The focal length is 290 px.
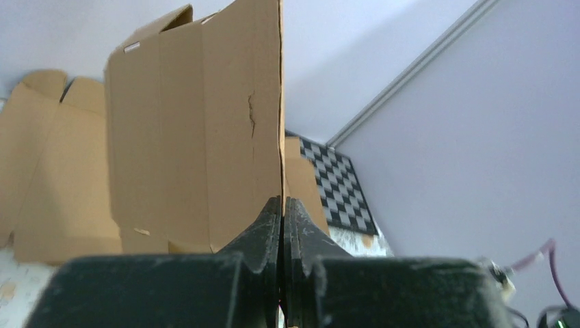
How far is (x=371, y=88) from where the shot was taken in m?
0.928

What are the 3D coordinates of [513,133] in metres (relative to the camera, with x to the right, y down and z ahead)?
(0.561, -0.085, 0.735)

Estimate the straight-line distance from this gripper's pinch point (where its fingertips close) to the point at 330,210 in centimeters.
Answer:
67.6

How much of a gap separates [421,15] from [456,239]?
1.987ft

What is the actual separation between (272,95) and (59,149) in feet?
1.544

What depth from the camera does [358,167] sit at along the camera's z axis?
1049 millimetres

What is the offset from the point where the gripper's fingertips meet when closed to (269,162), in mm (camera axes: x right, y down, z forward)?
(-10, -21, 11)

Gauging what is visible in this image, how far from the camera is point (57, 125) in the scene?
48.5cm

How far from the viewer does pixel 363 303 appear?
3.0 centimetres

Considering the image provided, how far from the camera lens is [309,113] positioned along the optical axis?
92.0cm

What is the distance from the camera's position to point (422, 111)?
0.897m

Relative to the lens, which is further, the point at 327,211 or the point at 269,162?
the point at 327,211

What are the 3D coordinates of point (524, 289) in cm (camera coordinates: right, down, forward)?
(56.4, 29.7, 70.5)

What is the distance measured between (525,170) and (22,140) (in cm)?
101.7

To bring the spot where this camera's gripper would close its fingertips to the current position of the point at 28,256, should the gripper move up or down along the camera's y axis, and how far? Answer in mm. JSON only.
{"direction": "down", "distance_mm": 92}

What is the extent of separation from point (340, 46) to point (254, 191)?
648 millimetres

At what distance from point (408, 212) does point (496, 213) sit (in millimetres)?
231

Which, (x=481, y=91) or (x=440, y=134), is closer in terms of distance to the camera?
(x=481, y=91)

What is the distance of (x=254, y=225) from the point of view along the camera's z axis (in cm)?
10.0

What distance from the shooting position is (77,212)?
16.73 inches

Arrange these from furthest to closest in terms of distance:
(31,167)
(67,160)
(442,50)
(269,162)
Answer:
(442,50)
(67,160)
(31,167)
(269,162)

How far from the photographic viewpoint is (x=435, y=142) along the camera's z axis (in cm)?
86.8

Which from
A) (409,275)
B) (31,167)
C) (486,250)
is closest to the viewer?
(409,275)

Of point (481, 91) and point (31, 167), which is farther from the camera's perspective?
point (481, 91)

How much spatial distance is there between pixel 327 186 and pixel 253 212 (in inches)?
27.89

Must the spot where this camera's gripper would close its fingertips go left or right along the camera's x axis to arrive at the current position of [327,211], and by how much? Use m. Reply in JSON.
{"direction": "right", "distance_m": 0.101}

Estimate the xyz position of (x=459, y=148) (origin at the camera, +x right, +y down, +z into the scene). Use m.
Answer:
(0.472, -0.052, 0.822)
